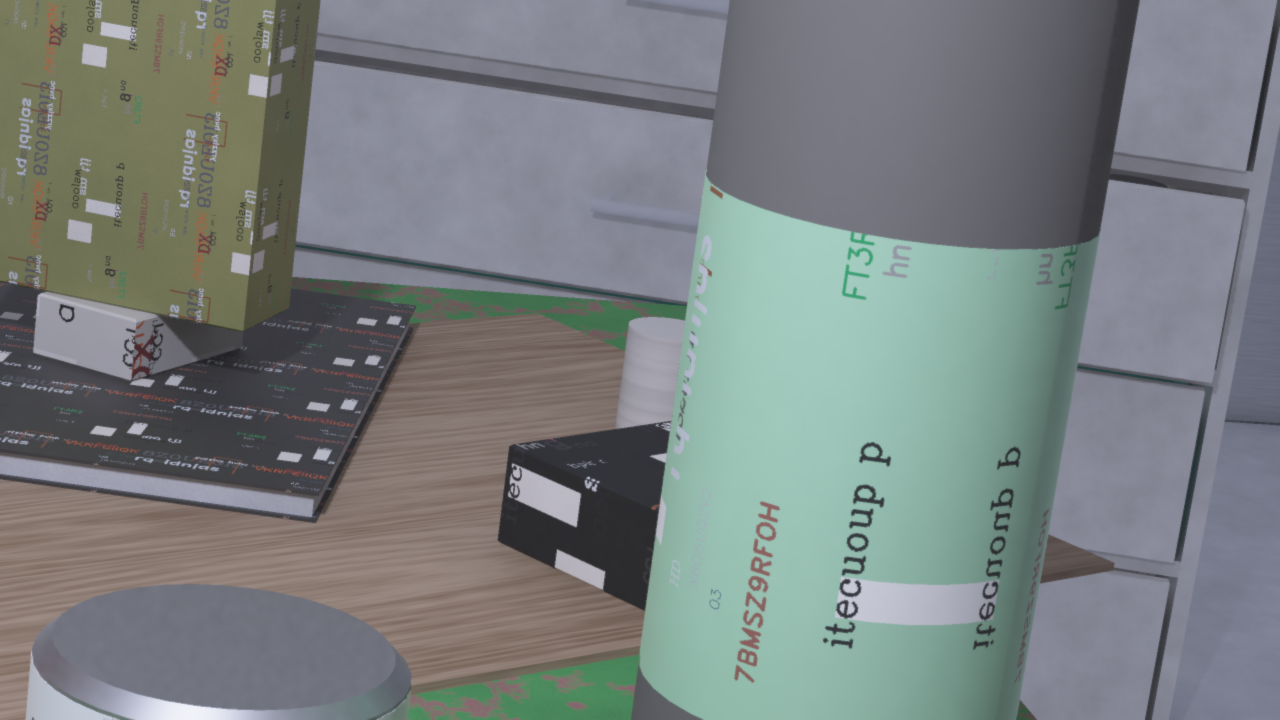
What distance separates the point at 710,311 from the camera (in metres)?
0.66

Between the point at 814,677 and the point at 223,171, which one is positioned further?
the point at 223,171

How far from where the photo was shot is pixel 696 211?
7.859 ft

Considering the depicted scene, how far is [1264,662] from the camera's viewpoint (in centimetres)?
279.8

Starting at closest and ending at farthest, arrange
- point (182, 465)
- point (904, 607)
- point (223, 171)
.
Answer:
1. point (904, 607)
2. point (182, 465)
3. point (223, 171)

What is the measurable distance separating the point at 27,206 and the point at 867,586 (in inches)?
16.30

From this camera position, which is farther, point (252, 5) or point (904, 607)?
point (252, 5)

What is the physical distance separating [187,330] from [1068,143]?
0.42 meters

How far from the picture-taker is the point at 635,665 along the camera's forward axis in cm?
81.3

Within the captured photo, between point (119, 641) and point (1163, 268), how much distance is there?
69.58 inches

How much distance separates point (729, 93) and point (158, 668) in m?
0.18

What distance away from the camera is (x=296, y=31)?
954 millimetres

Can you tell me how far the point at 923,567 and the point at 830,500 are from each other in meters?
0.03

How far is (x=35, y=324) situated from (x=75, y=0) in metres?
0.12

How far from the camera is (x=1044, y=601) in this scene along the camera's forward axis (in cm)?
247.9

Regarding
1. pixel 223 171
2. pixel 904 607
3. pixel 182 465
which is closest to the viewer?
pixel 904 607

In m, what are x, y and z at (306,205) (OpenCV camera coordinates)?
(-0.266, -0.123, 2.432)

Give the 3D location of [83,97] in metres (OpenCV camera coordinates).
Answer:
(-0.175, -0.083, 0.958)

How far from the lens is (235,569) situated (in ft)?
2.75

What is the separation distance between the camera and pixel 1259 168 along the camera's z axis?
2385 mm

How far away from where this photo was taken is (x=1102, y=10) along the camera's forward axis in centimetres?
63.4

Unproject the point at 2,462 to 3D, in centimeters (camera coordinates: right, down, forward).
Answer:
(-18.5, 3.0, 88.6)

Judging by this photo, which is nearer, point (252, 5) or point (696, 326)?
point (696, 326)
